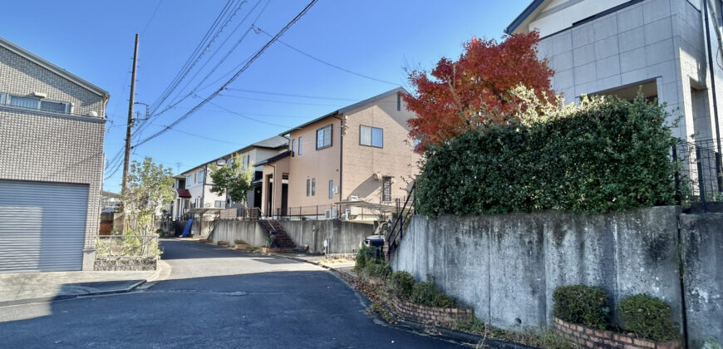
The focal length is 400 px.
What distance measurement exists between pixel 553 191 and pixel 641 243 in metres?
1.31

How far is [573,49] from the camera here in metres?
12.0

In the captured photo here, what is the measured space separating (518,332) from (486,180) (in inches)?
98.5

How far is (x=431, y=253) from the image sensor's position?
26.4 feet

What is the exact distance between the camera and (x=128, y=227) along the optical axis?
16.9 meters

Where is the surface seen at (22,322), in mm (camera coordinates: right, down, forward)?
(-6125, 2677, 7156)

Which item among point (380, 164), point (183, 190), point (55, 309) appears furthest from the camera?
point (183, 190)

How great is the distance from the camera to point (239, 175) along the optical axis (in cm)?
3145

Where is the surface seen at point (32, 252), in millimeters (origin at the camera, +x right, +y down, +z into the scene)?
(-10760, 2544, 12984)

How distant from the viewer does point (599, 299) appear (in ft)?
17.1

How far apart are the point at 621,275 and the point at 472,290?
2.41m

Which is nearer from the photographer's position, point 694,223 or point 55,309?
point 694,223

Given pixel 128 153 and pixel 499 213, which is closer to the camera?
pixel 499 213

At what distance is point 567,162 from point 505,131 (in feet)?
3.90

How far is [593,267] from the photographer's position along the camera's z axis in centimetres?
554

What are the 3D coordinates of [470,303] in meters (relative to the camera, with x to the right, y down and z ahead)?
(1.94, 2.29, 7.04)

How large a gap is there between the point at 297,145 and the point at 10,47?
16.4m

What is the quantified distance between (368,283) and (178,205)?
45.2 m

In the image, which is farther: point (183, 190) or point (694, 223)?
point (183, 190)

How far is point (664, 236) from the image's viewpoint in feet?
16.3

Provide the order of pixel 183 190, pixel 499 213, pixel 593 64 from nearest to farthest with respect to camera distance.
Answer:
1. pixel 499 213
2. pixel 593 64
3. pixel 183 190

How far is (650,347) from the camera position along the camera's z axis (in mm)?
4699

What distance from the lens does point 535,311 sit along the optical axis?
609cm
